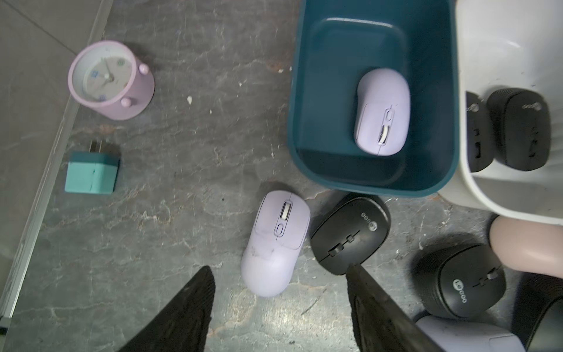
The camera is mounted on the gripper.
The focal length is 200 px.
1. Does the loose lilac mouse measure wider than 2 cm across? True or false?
True.
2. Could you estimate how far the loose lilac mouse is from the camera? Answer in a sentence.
The loose lilac mouse is at a depth of 20.1 cm.
